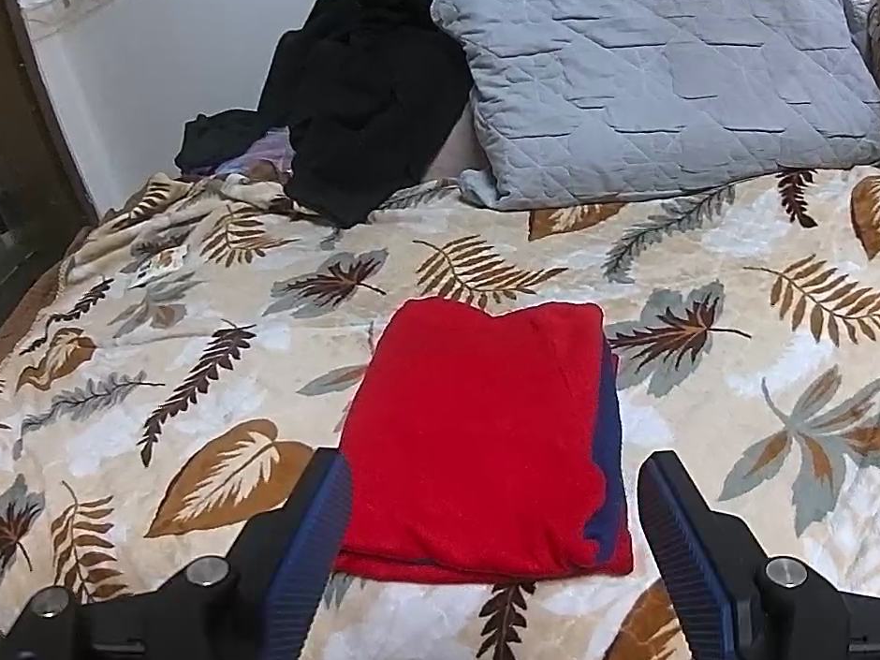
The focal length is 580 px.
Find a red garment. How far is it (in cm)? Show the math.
Pixel: (490, 441)
Opposite edges: (339, 441), (620, 452)
Span in pixels = sqrt((620 - 339)^2 + (452 - 441)^2) = 281 px
Physical span: about 19.2 cm
Distance from the camera = focal length * physical span / span in pixels = 580 * 19.2 / 281 = 39.6 cm
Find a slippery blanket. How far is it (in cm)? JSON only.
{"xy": [808, 357], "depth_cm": 44.4}
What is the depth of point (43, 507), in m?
0.41
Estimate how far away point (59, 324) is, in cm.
69.4
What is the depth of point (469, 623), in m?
0.32
